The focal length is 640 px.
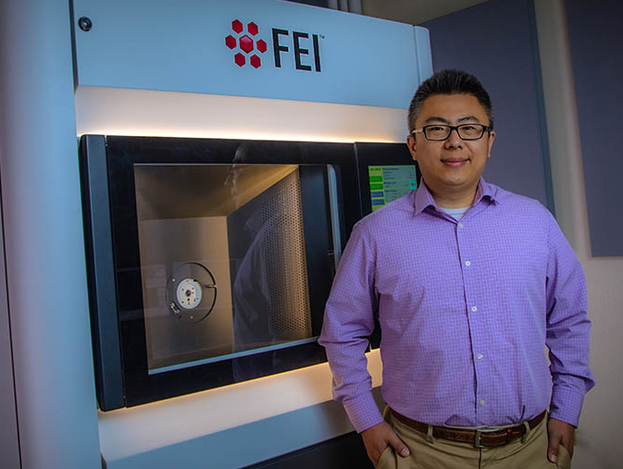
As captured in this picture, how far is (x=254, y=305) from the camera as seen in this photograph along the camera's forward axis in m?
1.61

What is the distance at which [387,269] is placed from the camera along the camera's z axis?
58.0 inches

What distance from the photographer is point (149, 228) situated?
143cm

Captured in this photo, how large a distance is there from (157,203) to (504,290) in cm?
80

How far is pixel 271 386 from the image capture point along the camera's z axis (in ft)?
5.42

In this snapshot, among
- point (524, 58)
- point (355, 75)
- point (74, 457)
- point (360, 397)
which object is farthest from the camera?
point (524, 58)

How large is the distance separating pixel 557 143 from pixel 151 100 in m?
1.81

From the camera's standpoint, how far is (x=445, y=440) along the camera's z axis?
54.9 inches

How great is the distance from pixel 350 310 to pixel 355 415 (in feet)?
0.80

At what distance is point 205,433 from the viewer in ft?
4.61

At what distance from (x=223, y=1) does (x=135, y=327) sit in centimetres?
80

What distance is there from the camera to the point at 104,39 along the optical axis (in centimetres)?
133

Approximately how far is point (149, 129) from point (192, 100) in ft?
0.40

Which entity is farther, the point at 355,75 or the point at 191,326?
the point at 355,75

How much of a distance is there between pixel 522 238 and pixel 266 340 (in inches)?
26.3

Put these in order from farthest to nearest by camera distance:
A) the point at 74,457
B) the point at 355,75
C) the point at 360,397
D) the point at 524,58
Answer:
the point at 524,58, the point at 355,75, the point at 360,397, the point at 74,457

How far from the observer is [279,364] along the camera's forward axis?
5.25ft

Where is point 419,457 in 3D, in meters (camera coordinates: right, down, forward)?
(0.24, 0.49, 1.42)

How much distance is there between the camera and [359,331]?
156 cm

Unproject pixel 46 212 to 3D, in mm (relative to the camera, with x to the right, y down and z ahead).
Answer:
(-527, -44, 1252)

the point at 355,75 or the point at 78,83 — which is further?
the point at 355,75

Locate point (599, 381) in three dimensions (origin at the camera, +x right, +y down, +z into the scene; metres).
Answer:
(1.12, 0.57, 2.54)
